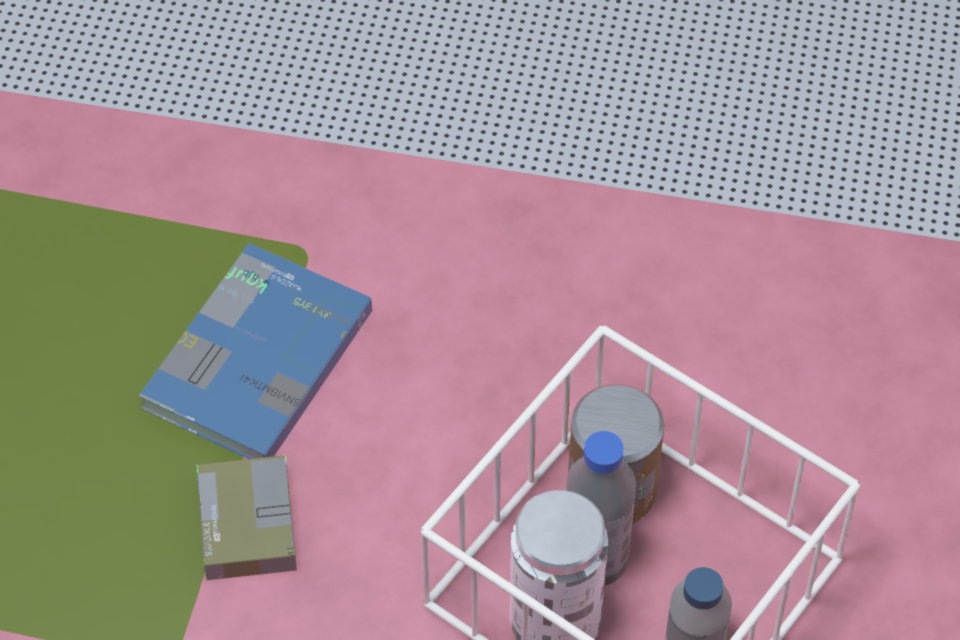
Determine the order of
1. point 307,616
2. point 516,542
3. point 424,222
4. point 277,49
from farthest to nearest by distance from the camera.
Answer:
point 277,49, point 424,222, point 307,616, point 516,542

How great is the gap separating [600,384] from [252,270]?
326mm

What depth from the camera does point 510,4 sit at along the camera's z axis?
3450mm

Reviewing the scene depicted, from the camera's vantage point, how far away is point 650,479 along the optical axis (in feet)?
6.579

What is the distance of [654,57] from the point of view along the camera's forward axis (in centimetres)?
339.6

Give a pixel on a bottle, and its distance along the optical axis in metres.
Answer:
[699, 607], 1.911 metres

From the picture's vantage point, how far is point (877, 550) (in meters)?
2.037

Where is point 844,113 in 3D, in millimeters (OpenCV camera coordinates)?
(488, -276, 3341)

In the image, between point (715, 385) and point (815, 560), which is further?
point (715, 385)

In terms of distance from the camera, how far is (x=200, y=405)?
209.1cm

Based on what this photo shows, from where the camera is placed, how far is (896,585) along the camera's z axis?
6.624ft

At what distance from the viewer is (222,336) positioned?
6.988ft

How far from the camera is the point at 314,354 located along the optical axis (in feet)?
6.955

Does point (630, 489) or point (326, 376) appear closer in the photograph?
point (630, 489)

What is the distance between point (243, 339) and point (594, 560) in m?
0.418

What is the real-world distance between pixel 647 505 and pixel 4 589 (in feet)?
1.725

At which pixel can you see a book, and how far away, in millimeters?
[256, 354], 2120 millimeters

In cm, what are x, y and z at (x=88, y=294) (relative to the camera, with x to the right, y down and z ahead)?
(-34.2, -2.2, 218.0)

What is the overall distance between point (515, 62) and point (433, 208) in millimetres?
1188
